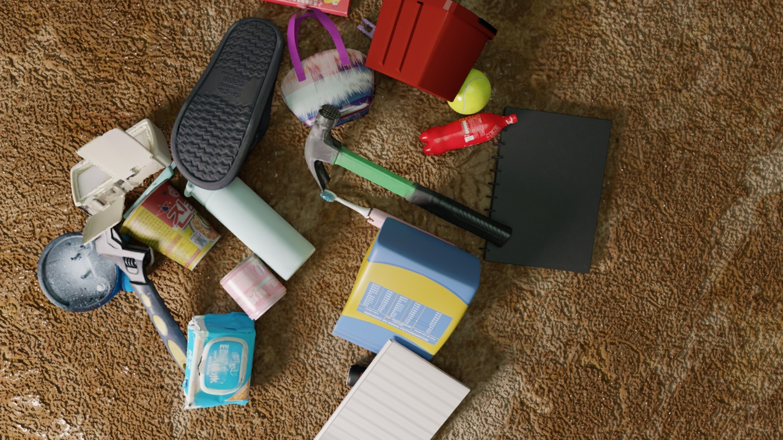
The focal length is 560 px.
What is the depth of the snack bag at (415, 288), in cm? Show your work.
Opposite edges: (428, 233), (373, 352)
Physical size across the line of sight ≈ 19.1 cm
Size in the image = √((428 - 373)² + (352 - 233)²) = 131 px
Depth = focal length × physical size / size in the image = 560 × 19.1 / 131 = 81.6 cm
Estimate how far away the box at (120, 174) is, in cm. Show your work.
Opposite edges: (74, 202), (165, 139)
Physical size across the line of sight ≈ 15.0 cm
Size in the image = √((165 - 74)² + (202 - 139)²) = 111 px
Depth = focal length × physical size / size in the image = 560 × 15.0 / 111 = 75.7 cm
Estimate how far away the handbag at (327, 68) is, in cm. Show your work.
Opposite edges: (310, 9), (310, 126)
Physical size across the line of sight ≈ 16.9 cm
Size in the image = 126 - 9 = 117 px
Depth = focal length × physical size / size in the image = 560 × 16.9 / 117 = 80.9 cm
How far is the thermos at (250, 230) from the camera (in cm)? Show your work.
Opposite edges: (188, 181), (295, 272)
Physical size across the line of sight ≈ 20.6 cm
Size in the image = √((295 - 188)² + (272 - 181)²) = 140 px
Depth = focal length × physical size / size in the image = 560 × 20.6 / 140 = 82.4 cm
